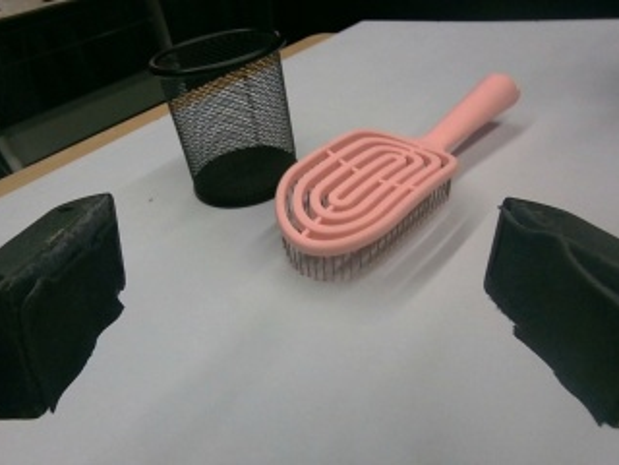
(1) Where in the image do you see a brush, and how far from the camera (in cm)? Answer 'null' if you can't see it.
Solution: column 368, row 188, 23.9 cm
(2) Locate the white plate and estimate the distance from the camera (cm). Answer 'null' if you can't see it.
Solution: null
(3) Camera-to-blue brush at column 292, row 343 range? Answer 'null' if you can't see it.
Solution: null
